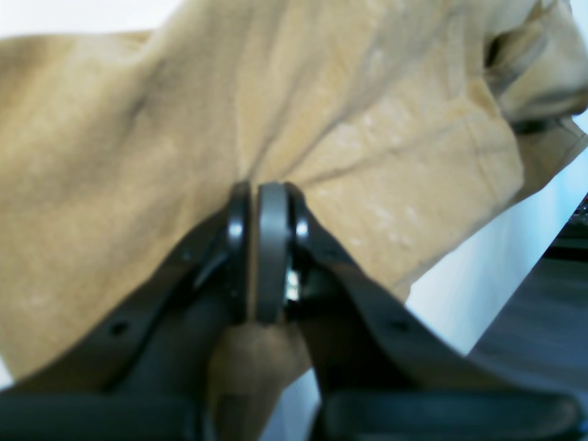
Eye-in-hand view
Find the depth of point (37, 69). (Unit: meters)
0.097 meters
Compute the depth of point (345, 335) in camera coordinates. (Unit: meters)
0.075 meters
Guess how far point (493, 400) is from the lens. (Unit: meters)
0.045 meters
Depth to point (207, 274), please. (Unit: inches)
3.4 inches
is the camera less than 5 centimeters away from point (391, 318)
No
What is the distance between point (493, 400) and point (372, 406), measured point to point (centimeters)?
1.6 centimeters
